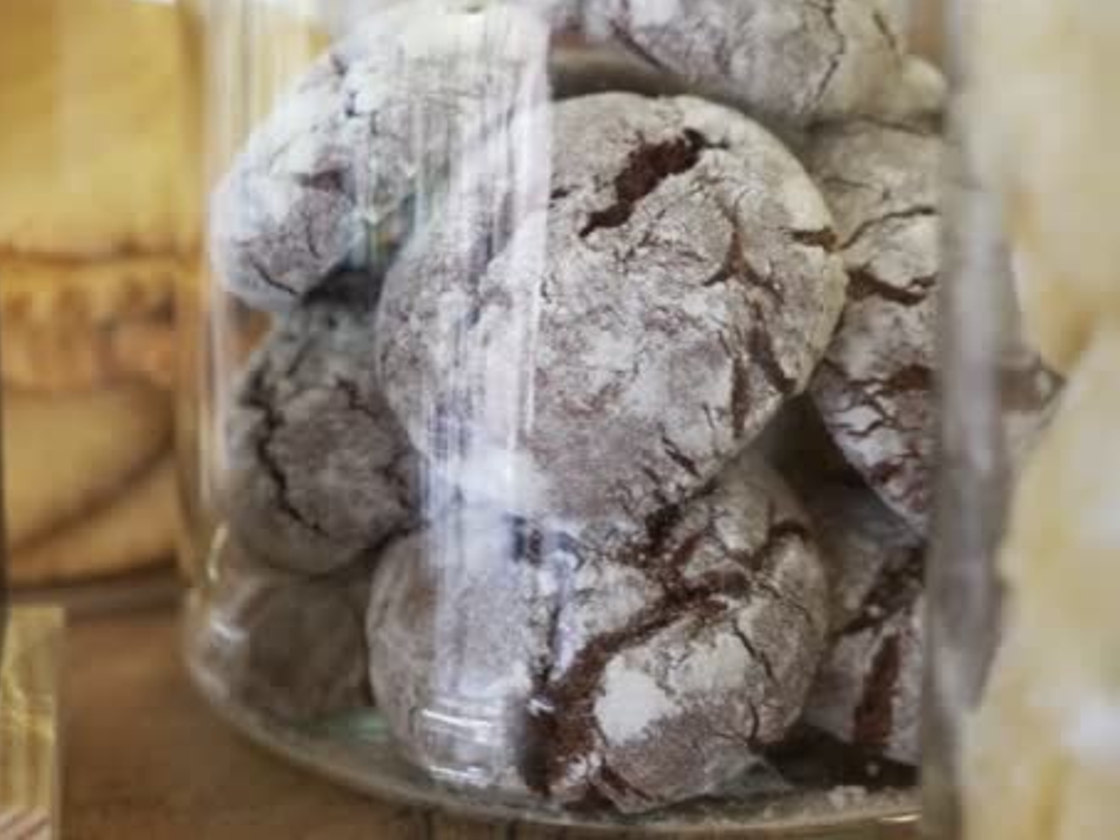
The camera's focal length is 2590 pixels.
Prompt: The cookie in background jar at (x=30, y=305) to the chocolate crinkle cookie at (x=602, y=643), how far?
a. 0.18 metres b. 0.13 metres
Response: b

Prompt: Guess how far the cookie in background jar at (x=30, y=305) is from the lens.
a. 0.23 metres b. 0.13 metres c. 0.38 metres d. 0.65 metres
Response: c

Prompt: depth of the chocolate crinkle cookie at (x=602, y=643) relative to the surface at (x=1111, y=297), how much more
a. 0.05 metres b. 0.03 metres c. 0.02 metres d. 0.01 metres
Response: a

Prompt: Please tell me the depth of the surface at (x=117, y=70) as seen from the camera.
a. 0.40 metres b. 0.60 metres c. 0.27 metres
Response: a

